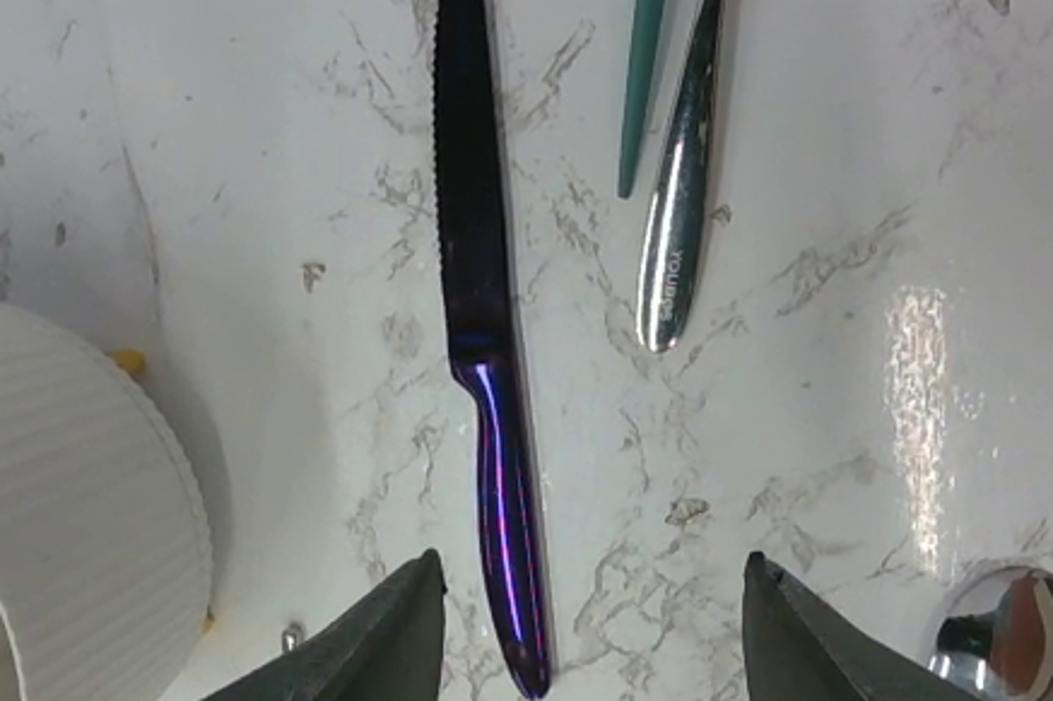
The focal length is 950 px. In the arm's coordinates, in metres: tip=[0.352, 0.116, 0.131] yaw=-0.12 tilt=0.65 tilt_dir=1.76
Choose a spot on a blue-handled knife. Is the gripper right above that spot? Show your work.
Blue-handled knife: pixel (487, 403)
Where the gripper would land: (690, 422)
Offset right in the image ≈ -0.058 m
Offset up in the image ≈ 0.004 m
Image right, in the arm's axes = (cos(yaw), sin(yaw)) = (cos(-0.12), sin(-0.12)) = (0.993, -0.120)
Image up, in the arm's axes = (-sin(yaw), cos(yaw)) = (0.120, 0.993)
Move = offset right * image right + offset up * image up = -0.058 * (0.993, -0.120) + 0.004 * (0.120, 0.993) = (-0.057, 0.011) m
Target = tip + move = (0.352, 0.116) + (-0.057, 0.011) = (0.295, 0.127) m
Length of the move = sqrt((-0.057)^2 + 0.011^2) = 0.058 m
Lined up (within 0.02 m)? 0.058 >= 0.02, so no
